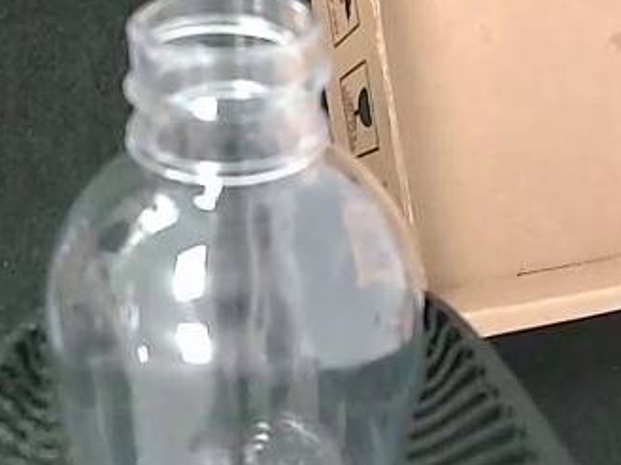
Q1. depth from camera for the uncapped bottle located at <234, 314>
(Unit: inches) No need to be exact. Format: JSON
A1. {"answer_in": 4}

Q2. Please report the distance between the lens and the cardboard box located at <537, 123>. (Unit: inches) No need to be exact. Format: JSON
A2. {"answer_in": 10}

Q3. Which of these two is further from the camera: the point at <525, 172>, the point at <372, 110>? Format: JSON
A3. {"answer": "point at <525, 172>"}

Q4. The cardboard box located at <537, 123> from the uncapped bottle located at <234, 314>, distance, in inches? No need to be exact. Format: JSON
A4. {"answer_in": 7}

